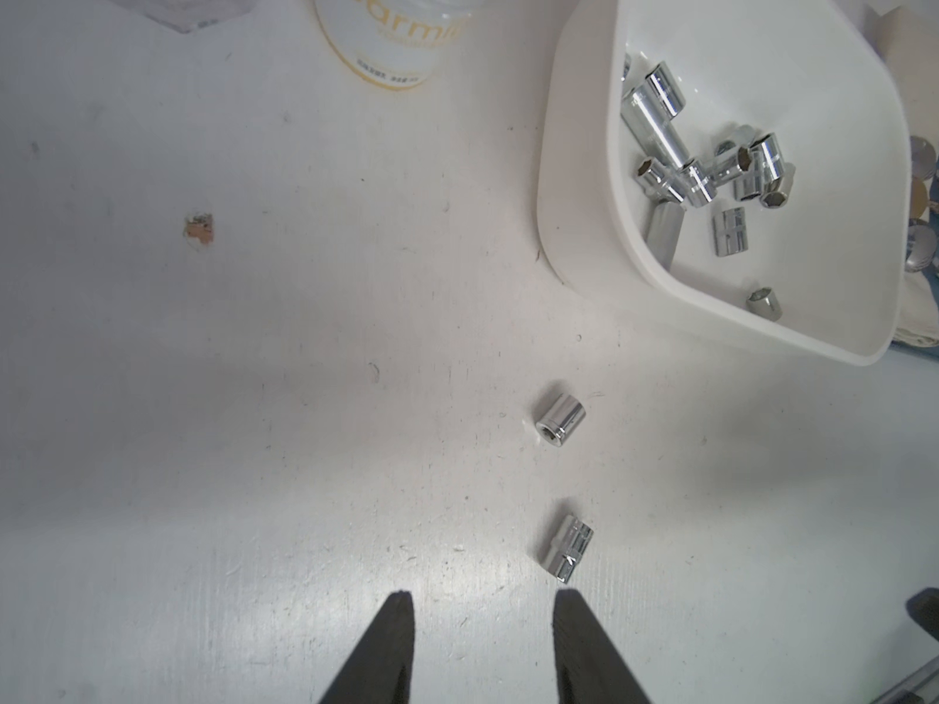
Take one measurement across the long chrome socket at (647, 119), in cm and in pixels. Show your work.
Actual span ≈ 5.3 cm
Edges: (630, 92), (678, 168)
Span in pixels = √((678 - 630)² + (168 - 92)²) = 90 px
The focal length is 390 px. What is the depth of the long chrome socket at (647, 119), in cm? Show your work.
Distance = focal length × actual span / span in pixels = 390 × 5.3 / 90 = 23.0 cm
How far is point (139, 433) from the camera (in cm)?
13.9
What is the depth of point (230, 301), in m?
0.150
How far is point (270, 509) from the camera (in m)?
0.157
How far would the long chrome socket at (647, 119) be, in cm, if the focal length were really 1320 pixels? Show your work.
Distance = focal length × actual span / span in pixels = 1320 × 5.3 / 90 = 77.7 cm
